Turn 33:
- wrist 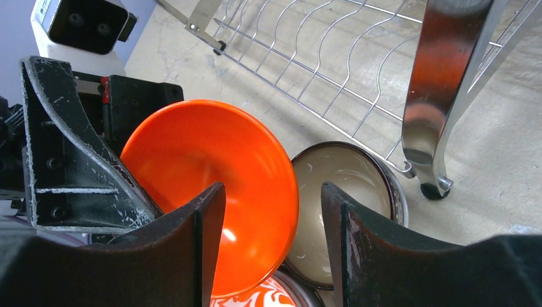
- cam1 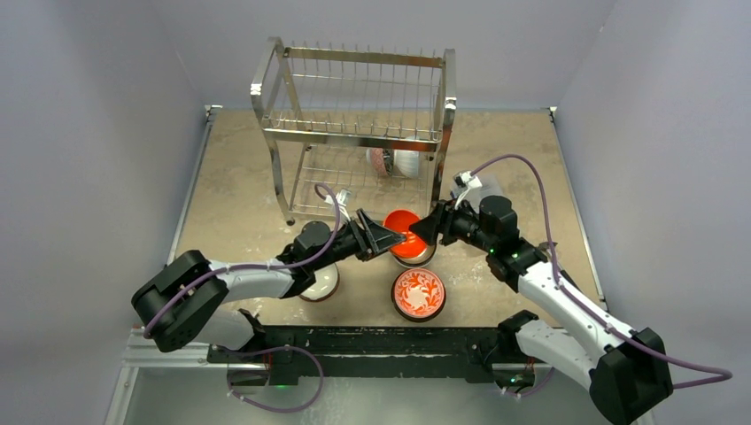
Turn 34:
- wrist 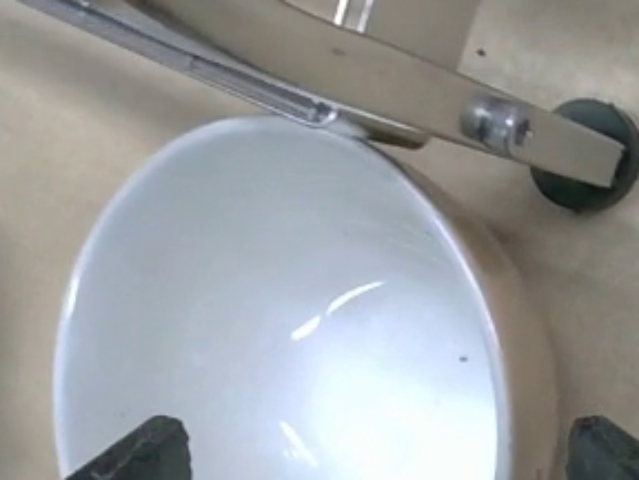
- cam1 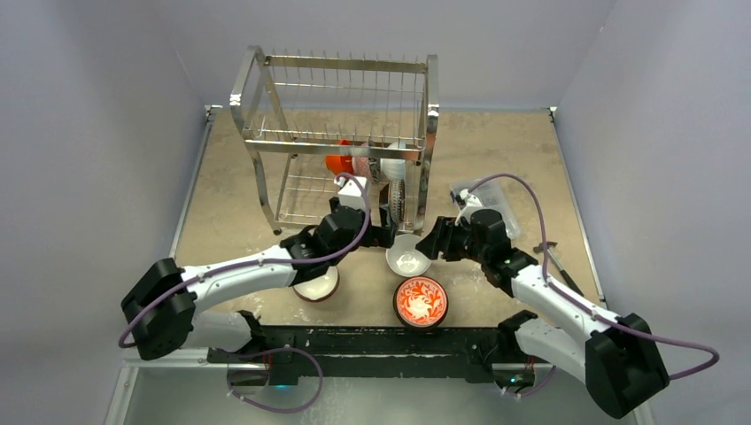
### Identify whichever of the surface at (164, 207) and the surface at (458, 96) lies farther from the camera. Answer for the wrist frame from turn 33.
surface at (164, 207)

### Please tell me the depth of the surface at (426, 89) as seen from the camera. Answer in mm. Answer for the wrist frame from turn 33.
108

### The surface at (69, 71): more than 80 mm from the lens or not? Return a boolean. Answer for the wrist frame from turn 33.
True

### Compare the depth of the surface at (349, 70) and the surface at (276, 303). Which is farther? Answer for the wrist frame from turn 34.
surface at (276, 303)

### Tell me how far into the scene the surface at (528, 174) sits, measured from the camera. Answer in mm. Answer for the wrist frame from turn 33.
217

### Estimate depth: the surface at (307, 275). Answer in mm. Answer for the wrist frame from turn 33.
213

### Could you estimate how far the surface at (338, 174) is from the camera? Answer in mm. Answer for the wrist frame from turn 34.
201

